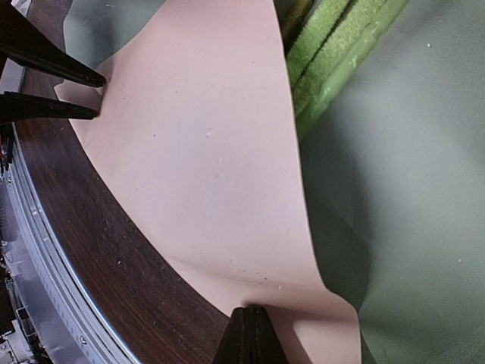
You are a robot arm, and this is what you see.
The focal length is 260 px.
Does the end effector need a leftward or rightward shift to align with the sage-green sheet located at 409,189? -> right
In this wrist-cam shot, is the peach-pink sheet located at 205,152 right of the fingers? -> no
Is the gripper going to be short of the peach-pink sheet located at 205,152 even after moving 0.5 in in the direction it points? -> yes
